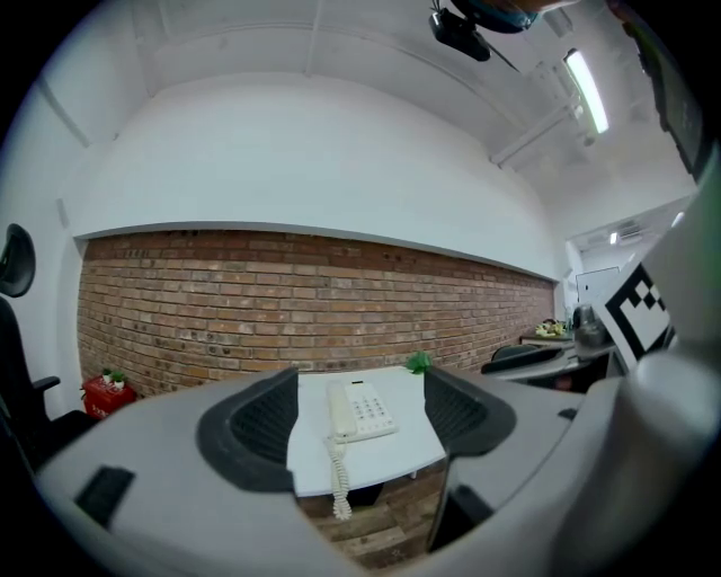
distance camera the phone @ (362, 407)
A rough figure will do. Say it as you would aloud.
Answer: Four hundred two millimetres.
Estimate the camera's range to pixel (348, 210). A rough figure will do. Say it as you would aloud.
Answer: Seven hundred sixty-nine millimetres.
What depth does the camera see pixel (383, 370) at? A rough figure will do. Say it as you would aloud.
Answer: Eight hundred nine millimetres.
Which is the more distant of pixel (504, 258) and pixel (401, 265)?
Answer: Pixel (504, 258).
